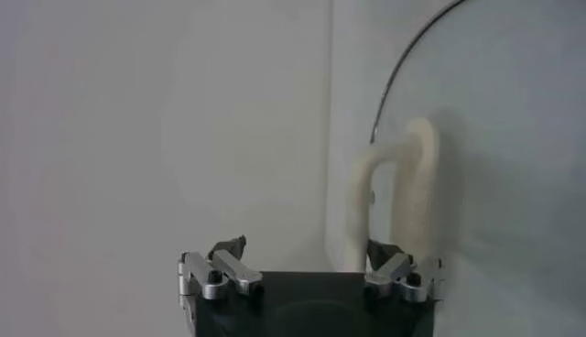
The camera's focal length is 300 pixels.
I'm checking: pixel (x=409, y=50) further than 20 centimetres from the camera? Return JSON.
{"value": true}
